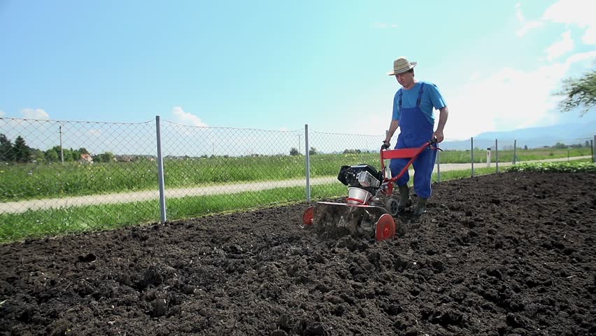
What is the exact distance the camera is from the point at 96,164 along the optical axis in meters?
6.74

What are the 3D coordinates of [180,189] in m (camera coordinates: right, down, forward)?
(-2.88, 0.52, 8.86)

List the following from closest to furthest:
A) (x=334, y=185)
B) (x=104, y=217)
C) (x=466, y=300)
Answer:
1. (x=466, y=300)
2. (x=104, y=217)
3. (x=334, y=185)

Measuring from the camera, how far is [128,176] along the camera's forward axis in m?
7.88

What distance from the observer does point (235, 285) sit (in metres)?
2.78

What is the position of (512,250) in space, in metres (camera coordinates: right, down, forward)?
(2.19, 0.84, 3.70)

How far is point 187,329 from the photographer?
214 cm

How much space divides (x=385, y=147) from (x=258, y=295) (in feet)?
10.9

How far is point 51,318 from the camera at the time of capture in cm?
240

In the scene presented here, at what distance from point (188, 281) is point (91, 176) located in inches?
234

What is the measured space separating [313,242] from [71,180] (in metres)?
6.26

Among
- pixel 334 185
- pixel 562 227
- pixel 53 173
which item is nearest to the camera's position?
pixel 562 227

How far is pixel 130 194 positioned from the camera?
8.39m

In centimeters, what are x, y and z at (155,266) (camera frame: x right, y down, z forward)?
(-120, 83, 305)

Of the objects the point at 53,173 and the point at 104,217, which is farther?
the point at 53,173

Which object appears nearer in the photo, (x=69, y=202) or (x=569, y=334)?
(x=569, y=334)

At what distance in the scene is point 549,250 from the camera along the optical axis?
150 inches

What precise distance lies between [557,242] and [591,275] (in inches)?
36.0

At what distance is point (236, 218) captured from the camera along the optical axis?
556 centimetres

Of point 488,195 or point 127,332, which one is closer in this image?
point 127,332

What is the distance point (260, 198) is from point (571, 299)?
18.7 ft

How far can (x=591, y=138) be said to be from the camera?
24141mm

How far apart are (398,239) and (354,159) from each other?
588 centimetres
